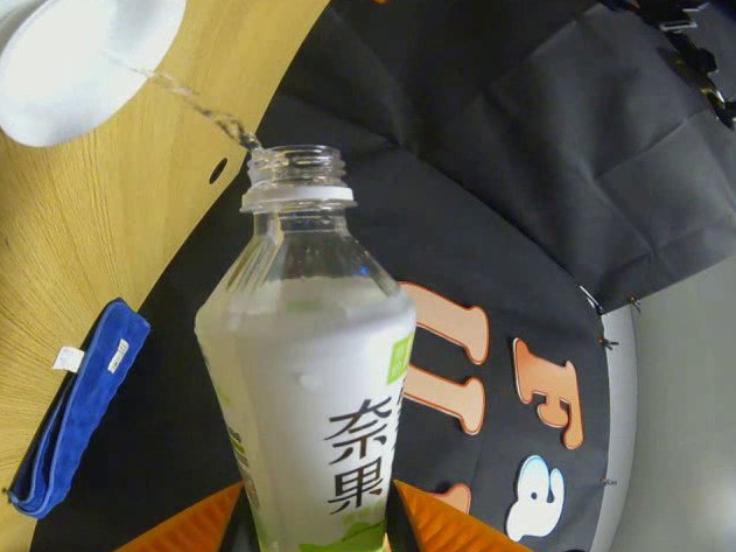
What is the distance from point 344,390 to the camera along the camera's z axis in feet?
0.235

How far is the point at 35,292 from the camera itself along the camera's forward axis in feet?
0.680

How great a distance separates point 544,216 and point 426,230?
1.452ft

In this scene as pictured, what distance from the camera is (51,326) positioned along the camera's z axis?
9.92 inches

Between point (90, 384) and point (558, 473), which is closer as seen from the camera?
point (90, 384)

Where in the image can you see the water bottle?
(308, 381)

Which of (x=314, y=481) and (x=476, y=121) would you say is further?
(x=476, y=121)

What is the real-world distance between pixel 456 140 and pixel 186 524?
3.167 feet

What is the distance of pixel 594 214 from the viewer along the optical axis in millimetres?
1015

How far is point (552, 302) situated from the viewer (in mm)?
1058

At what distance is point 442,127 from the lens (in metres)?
0.849

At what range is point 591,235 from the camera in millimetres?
1068

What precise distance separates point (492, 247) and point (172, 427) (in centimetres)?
87.4

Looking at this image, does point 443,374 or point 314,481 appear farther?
point 443,374

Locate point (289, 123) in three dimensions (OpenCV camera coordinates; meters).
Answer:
(-0.155, -0.379, 0.735)

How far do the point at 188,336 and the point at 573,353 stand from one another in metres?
1.072

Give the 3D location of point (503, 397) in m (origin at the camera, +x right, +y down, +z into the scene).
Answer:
(0.305, 0.289, 0.743)

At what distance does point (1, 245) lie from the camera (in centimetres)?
14.6
